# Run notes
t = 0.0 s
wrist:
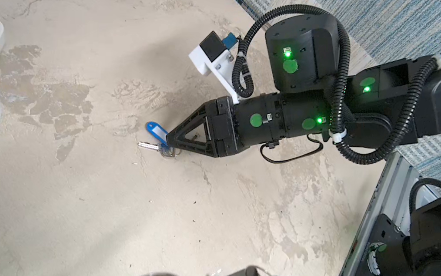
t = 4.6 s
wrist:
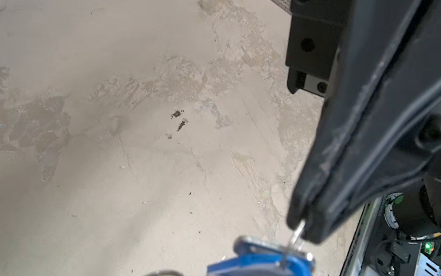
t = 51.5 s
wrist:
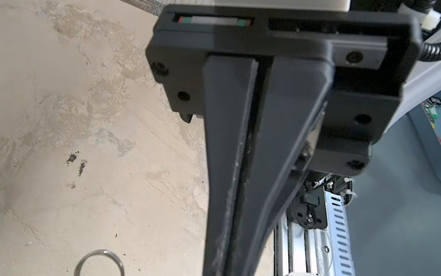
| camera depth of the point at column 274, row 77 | 4.0 in |
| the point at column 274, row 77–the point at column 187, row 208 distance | 13.4 in |
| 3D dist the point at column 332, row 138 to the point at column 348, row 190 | 17.9 in |
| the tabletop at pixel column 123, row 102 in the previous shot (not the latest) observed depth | 16.6 in |
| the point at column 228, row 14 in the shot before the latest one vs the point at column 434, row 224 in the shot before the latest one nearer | the point at column 434, row 224 in the shot before the latest one |
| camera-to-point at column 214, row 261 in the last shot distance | 3.5 in |
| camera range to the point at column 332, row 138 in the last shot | 5.5 in |
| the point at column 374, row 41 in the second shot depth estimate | 3.4 in |
